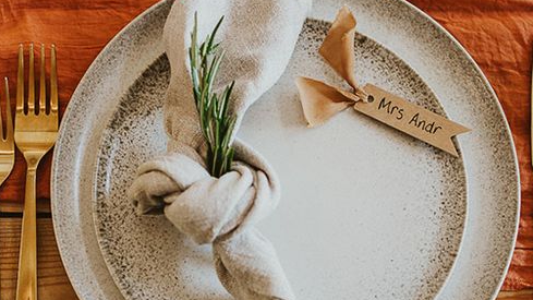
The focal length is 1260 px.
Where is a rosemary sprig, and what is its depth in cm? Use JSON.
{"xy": [212, 100], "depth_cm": 75.5}
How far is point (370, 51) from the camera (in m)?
0.815
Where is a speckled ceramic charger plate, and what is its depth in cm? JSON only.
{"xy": [378, 48], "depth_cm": 81.5}
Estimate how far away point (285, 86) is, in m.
0.804
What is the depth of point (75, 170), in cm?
77.5
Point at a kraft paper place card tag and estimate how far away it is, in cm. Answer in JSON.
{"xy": [368, 95], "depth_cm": 79.9}
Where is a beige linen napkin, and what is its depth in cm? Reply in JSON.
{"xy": [247, 194], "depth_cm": 73.0}
